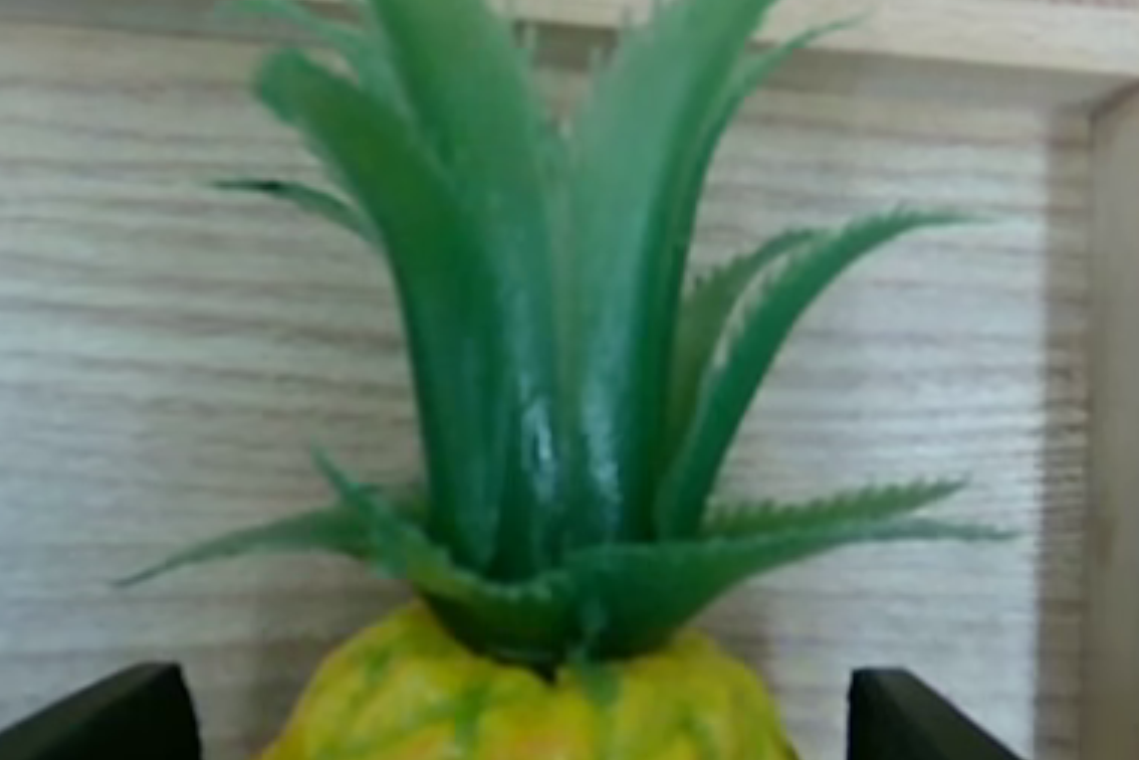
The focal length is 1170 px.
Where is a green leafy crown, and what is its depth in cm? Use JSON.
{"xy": [583, 378], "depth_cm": 9.7}
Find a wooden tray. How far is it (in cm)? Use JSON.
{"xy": [1, 363], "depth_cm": 13.4}
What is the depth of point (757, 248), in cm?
14.0
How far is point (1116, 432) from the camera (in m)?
0.142
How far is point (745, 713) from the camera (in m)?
0.095
